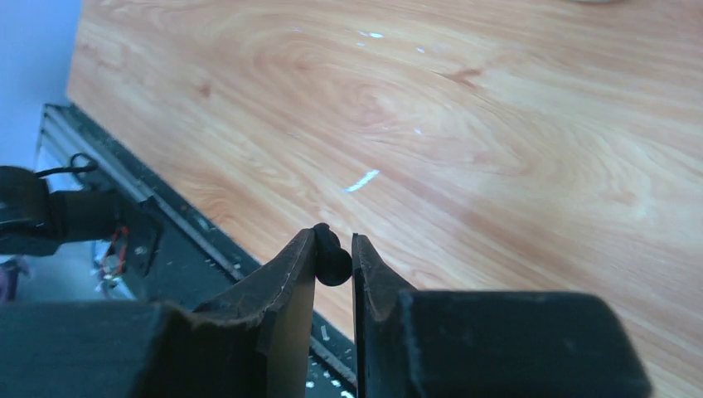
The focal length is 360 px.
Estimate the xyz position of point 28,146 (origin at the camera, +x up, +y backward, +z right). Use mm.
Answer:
(87, -605, -548)

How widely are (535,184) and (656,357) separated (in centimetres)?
10.0

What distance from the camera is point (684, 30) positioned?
16.6 centimetres

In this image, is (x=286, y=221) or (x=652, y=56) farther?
(x=286, y=221)

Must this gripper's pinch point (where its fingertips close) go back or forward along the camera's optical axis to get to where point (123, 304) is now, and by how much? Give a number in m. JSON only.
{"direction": "back", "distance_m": 0.116}

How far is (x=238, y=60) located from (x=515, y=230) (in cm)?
28.3

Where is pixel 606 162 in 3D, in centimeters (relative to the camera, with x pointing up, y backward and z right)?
(1.8, -18.2, 13.3)

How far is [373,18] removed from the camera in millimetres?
256

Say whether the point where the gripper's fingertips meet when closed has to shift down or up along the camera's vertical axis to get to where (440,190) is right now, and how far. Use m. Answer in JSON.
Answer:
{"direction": "up", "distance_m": 0.022}

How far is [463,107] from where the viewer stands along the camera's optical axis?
22.2 centimetres

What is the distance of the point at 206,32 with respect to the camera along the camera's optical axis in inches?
14.29

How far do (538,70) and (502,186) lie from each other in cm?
6.8

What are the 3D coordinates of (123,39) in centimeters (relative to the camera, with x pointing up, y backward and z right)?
(20.5, -45.8, -29.2)

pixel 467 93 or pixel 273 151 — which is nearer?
pixel 467 93

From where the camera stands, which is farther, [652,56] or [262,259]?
[262,259]

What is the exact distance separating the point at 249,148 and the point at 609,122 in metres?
0.269

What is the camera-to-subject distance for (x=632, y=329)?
177mm

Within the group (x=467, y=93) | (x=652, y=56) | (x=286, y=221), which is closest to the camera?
(x=652, y=56)

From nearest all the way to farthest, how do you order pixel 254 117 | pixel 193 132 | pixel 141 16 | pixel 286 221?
1. pixel 286 221
2. pixel 254 117
3. pixel 193 132
4. pixel 141 16

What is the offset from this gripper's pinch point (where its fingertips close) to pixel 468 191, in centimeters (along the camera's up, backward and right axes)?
(2.2, -7.1, 8.1)

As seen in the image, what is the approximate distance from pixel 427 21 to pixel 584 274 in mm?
179

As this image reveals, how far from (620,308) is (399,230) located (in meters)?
0.127

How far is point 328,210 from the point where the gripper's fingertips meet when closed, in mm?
130

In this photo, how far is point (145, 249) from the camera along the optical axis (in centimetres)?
41.9

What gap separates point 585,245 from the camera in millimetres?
187

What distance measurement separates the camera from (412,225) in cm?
24.1

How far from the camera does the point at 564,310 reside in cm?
3.4
